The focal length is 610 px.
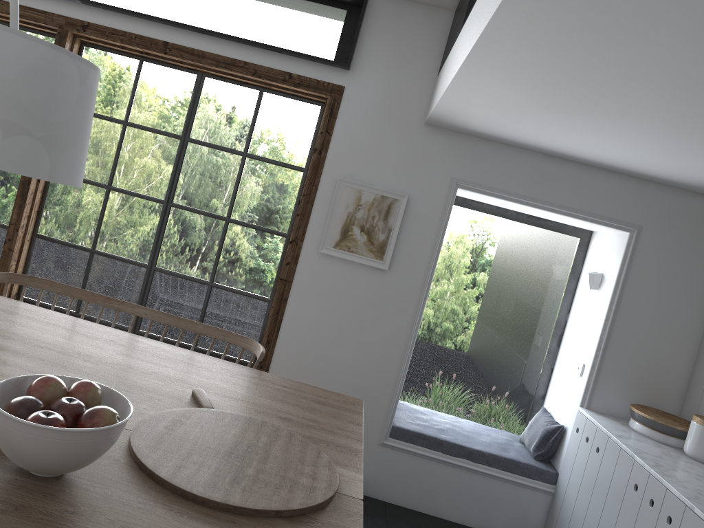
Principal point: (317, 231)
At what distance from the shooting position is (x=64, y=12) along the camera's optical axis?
383 centimetres

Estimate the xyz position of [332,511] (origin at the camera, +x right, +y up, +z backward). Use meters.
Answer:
(0.04, -0.72, -1.56)

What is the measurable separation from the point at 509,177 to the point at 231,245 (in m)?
1.78

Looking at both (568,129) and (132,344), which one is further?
(568,129)

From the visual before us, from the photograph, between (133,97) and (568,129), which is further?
(133,97)

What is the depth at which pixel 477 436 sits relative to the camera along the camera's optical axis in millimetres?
3934

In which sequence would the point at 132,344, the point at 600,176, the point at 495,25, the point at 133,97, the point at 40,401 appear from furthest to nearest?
the point at 133,97 > the point at 600,176 > the point at 132,344 > the point at 495,25 > the point at 40,401

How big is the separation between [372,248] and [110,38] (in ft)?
6.90

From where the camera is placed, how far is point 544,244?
13.8 ft

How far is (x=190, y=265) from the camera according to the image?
3.95 metres

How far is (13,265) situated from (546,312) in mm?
3586

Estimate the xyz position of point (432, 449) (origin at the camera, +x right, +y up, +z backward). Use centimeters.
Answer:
(71, -134, -372)

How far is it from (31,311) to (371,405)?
206 cm

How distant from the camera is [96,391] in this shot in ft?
4.89

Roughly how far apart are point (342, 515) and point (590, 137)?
2164 mm

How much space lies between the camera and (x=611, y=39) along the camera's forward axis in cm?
168

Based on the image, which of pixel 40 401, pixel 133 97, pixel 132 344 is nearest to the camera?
pixel 40 401

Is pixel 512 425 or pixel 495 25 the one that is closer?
pixel 495 25

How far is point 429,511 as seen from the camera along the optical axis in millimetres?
3712

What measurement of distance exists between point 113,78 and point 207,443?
2.94 metres

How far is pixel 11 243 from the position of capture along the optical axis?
388 cm

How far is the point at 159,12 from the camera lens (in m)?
3.91

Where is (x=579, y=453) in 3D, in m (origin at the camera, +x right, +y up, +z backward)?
(1.50, -1.26, -3.45)
